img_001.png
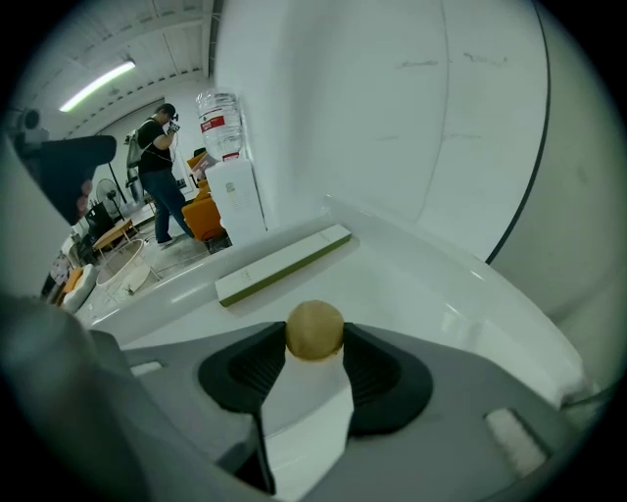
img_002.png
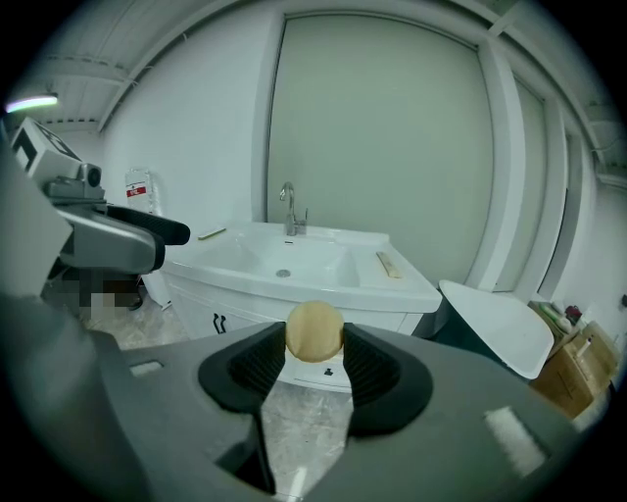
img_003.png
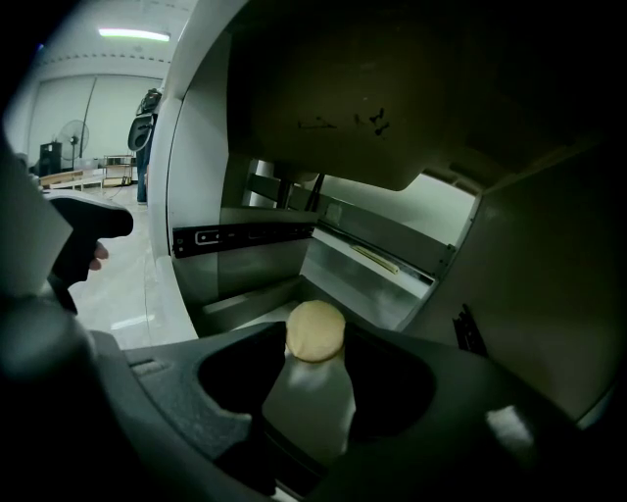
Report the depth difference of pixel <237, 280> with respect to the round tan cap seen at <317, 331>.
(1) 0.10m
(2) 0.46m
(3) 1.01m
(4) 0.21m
1
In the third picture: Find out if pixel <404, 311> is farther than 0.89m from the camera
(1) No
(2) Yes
1
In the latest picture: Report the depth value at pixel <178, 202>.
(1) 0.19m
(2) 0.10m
2
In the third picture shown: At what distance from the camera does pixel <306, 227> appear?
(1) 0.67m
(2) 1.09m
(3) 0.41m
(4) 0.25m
4
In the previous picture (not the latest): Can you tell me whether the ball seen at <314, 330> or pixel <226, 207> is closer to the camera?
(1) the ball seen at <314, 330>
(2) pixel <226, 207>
1
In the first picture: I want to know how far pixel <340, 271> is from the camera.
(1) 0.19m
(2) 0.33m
1
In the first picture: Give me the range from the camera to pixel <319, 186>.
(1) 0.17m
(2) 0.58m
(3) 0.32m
3
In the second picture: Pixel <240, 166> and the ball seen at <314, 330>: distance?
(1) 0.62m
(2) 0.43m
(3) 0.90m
3
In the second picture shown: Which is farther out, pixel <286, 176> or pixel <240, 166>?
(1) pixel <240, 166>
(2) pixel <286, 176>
2
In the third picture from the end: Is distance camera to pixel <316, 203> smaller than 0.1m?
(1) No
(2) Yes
1
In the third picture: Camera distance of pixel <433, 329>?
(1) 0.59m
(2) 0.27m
2
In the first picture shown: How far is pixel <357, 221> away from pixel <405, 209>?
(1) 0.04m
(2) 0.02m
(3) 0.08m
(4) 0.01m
3
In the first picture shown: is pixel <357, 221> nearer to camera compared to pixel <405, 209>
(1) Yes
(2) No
2
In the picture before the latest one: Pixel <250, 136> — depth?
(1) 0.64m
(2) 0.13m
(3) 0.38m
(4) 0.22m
1
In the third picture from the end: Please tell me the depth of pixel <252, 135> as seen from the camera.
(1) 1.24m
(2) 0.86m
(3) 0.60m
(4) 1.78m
3
